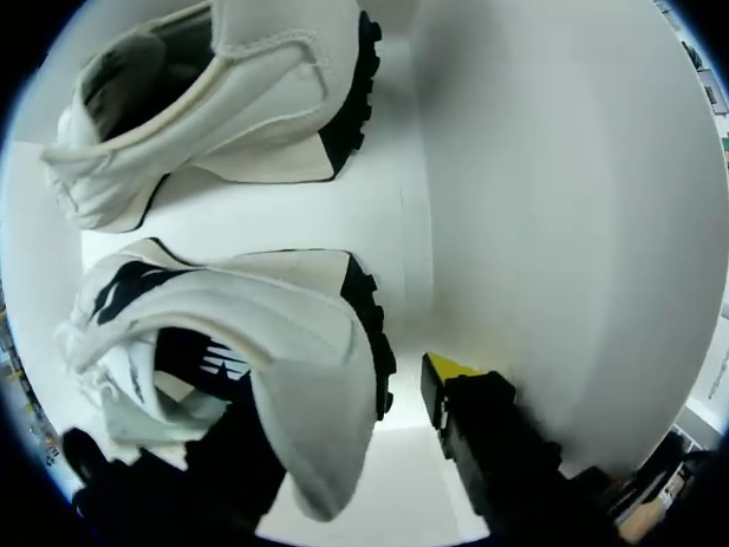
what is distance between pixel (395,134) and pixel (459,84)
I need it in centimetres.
It's about 5.4 cm.
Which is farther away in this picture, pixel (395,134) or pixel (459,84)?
Pixel (395,134) sits farther back.
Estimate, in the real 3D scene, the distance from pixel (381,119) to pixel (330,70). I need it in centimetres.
roughly 7.4 cm
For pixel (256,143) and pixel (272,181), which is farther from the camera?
Pixel (272,181), it's more distant.
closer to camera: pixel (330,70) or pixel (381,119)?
Pixel (330,70), I think.
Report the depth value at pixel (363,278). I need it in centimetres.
The camera is 13.9 cm from pixel (363,278).
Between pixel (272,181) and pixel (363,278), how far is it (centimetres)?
It comes to 7.6 cm.
